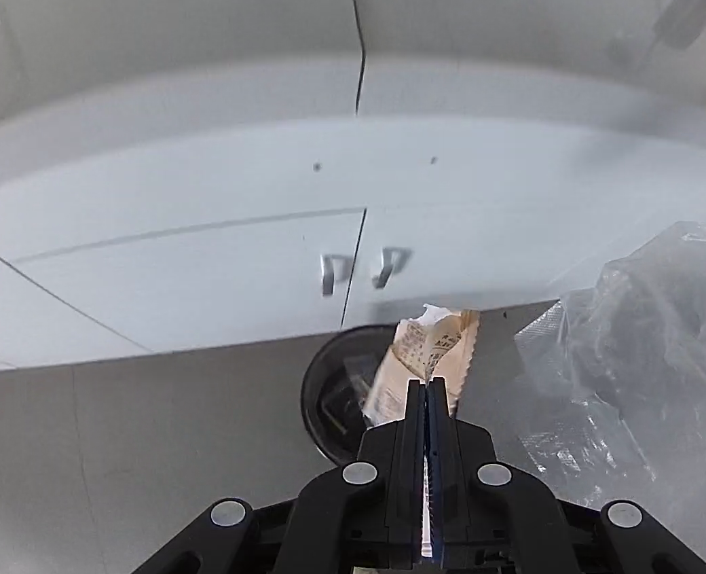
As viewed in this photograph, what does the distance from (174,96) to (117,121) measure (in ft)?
0.12

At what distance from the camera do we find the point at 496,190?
0.39m

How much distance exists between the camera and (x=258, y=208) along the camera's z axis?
357mm

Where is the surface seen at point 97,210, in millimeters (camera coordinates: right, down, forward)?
(-218, -63, 299)

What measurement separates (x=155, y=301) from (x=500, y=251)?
50.7 centimetres

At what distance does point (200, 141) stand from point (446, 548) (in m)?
0.24

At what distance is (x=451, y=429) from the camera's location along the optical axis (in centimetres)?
9.4

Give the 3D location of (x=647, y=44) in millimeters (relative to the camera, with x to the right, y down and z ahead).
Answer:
(246, -219, 251)

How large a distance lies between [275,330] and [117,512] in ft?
1.97

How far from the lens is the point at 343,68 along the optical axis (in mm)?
194

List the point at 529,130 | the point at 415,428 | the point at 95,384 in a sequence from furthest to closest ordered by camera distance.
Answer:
the point at 95,384
the point at 529,130
the point at 415,428

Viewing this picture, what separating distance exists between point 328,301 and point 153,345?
415 mm

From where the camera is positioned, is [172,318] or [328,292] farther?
[172,318]

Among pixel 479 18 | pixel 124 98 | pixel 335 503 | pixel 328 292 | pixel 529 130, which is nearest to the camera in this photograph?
pixel 335 503

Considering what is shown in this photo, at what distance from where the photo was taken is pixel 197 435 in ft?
2.77

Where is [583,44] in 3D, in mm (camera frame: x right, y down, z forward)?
(159, -180, 231)

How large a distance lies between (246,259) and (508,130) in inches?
12.39

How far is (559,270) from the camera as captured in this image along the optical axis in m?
0.74

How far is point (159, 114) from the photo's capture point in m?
0.19

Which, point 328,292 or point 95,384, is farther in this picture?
point 95,384

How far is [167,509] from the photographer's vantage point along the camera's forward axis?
782mm

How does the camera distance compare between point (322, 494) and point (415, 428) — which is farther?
point (415, 428)

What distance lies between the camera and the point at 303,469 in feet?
2.75
